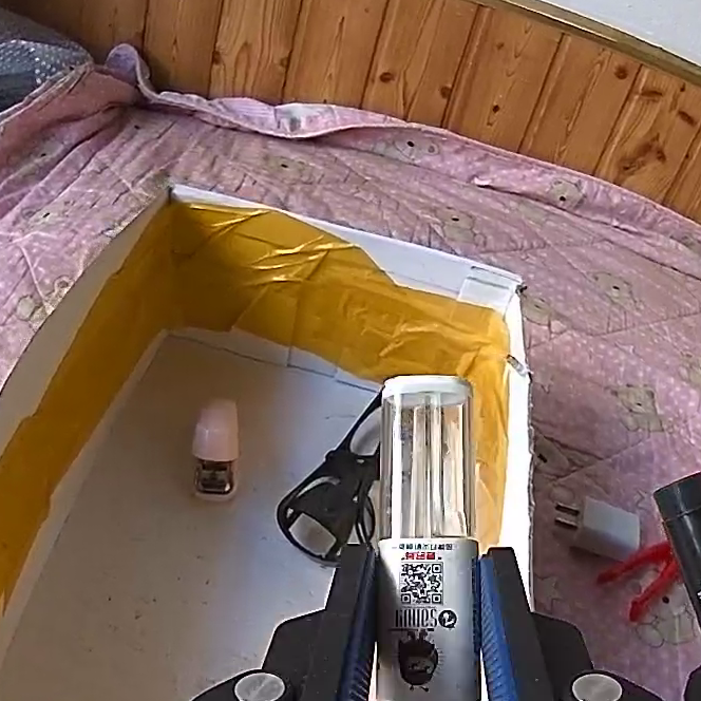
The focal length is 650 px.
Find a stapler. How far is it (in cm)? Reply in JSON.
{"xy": [215, 458], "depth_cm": 33.3}
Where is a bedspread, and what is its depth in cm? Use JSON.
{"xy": [690, 337], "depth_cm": 62.7}
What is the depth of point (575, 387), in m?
0.51
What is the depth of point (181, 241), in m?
0.38
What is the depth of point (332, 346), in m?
0.43
